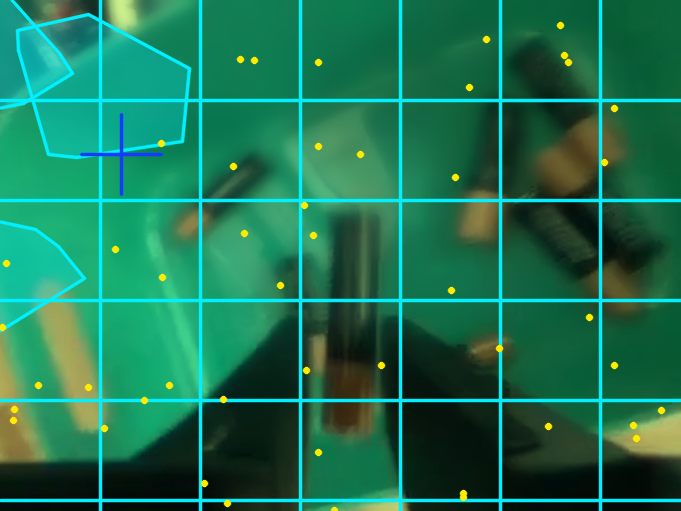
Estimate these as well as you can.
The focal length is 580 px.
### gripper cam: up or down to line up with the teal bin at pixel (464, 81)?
up

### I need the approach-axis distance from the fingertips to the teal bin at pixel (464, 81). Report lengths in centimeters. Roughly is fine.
12

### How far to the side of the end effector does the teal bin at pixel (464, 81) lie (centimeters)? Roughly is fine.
5 right

